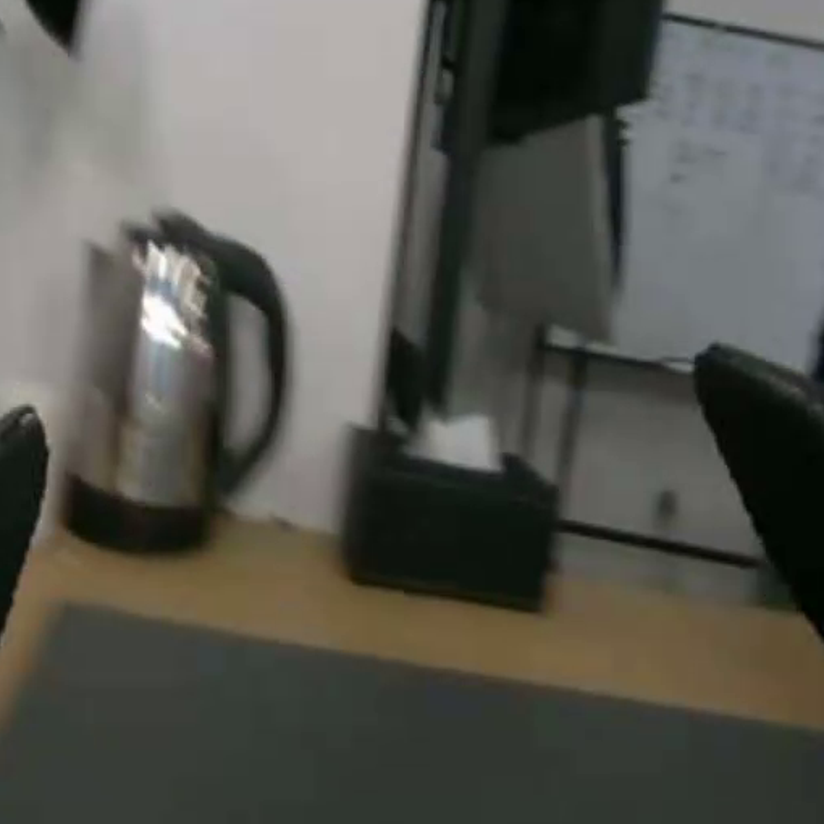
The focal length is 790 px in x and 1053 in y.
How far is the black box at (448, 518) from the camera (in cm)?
75.2
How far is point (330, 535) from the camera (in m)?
0.87
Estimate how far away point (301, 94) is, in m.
0.83
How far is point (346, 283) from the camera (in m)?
0.85
